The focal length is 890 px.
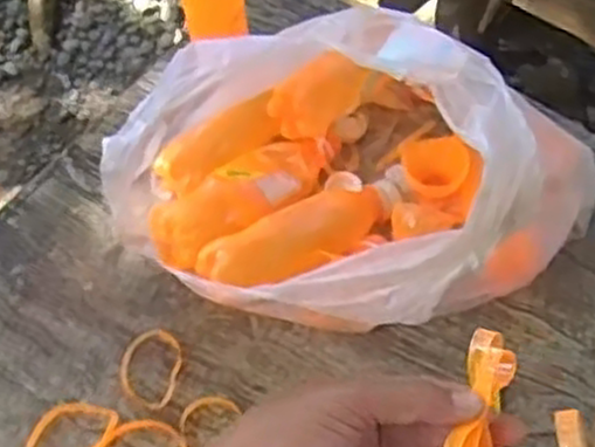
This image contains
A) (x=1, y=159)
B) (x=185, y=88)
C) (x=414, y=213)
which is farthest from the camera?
(x=1, y=159)

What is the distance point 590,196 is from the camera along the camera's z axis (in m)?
0.649

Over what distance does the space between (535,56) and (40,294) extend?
3.707 feet

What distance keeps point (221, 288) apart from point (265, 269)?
0.109 ft

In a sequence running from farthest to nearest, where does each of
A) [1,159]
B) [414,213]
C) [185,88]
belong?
[1,159]
[414,213]
[185,88]

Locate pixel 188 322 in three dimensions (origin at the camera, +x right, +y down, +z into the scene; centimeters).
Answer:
(-7.9, 7.2, 66.6)

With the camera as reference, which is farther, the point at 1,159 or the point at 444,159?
the point at 1,159

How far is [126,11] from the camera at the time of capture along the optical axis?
5.828 feet

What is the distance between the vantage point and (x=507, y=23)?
1.540m

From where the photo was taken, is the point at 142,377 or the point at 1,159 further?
the point at 1,159

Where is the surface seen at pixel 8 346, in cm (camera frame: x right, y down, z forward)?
(-20.9, 8.9, 66.7)

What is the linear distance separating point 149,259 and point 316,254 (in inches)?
5.58

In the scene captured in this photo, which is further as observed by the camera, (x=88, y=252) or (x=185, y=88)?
(x=88, y=252)

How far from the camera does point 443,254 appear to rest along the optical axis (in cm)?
54.4

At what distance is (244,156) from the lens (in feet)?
2.348

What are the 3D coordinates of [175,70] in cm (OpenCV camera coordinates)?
(-8.1, -10.2, 59.9)

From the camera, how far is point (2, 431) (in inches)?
24.98

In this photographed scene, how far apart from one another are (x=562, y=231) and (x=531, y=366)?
0.330ft

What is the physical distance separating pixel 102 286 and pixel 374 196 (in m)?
0.217

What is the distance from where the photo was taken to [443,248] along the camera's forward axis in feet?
1.781

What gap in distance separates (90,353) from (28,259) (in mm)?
95

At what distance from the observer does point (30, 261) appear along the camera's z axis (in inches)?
27.49

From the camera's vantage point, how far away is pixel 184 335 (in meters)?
0.661
